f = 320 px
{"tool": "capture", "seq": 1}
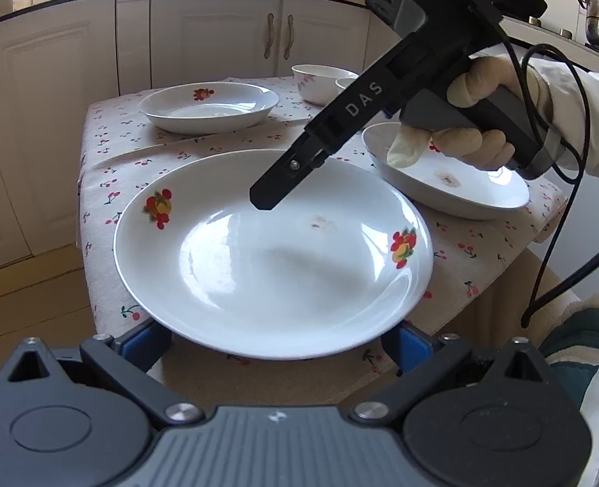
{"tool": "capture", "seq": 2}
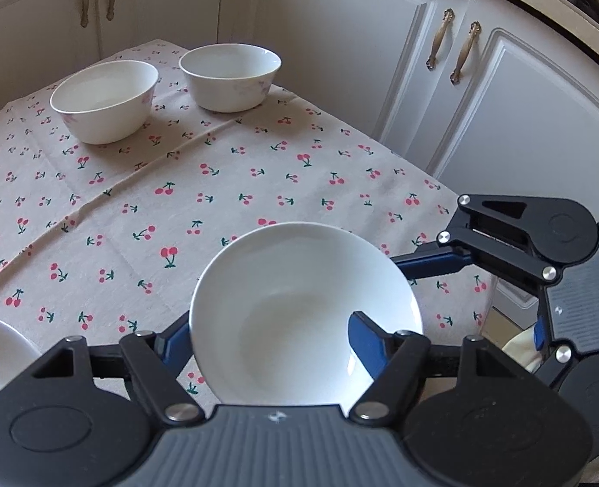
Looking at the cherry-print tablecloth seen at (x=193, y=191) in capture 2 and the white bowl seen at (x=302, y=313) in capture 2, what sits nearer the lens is the white bowl.
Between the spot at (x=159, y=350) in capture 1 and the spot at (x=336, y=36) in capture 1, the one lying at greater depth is the spot at (x=336, y=36) in capture 1.
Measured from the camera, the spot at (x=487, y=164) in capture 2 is 58.5 cm away.
